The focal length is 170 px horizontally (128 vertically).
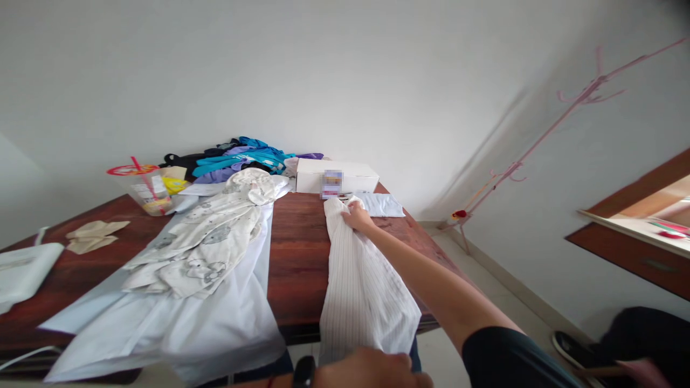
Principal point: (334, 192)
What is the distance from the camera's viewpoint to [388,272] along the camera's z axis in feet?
1.252

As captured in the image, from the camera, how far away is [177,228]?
0.407 m

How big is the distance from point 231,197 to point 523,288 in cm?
201.1

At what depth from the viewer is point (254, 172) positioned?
2.218 ft

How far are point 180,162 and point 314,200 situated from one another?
2.008 feet

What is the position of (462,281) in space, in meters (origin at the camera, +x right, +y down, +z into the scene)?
(0.196, 0.182, 0.255)

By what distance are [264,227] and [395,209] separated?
0.456 meters

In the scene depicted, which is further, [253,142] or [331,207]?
[253,142]

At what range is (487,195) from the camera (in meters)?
1.191

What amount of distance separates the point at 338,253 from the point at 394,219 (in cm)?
30.9

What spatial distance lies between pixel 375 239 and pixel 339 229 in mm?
115

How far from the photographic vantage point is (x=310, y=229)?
1.645 feet

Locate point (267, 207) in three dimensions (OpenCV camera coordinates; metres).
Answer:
(-0.215, 0.069, 0.539)

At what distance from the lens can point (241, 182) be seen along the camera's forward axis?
62.5cm

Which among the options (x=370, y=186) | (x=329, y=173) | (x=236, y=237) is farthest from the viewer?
(x=370, y=186)

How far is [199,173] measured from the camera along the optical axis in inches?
26.34

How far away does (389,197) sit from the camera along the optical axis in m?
0.668

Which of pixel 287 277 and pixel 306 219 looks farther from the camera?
pixel 306 219

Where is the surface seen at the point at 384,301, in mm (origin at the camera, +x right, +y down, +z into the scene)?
(97, 281, 322)

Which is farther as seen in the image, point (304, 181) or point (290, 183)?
point (290, 183)

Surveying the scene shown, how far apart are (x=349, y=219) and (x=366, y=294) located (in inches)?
9.07

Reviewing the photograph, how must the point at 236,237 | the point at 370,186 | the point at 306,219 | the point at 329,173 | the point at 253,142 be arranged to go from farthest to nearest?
the point at 253,142, the point at 370,186, the point at 329,173, the point at 306,219, the point at 236,237

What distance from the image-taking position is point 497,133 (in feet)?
3.631
